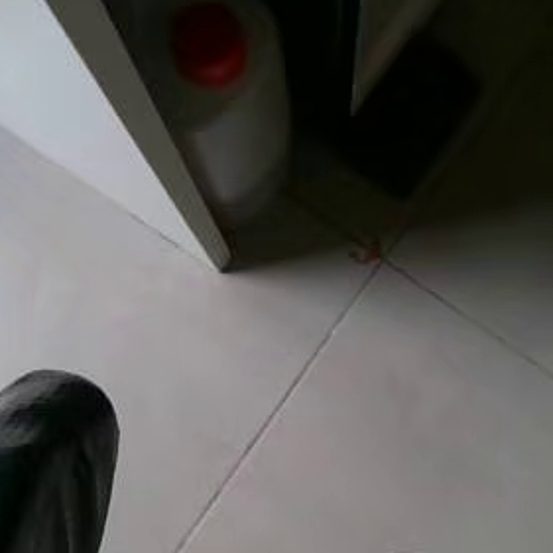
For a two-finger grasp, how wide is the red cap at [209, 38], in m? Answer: 0.043 m
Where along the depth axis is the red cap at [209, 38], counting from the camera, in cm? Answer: 44.9 cm
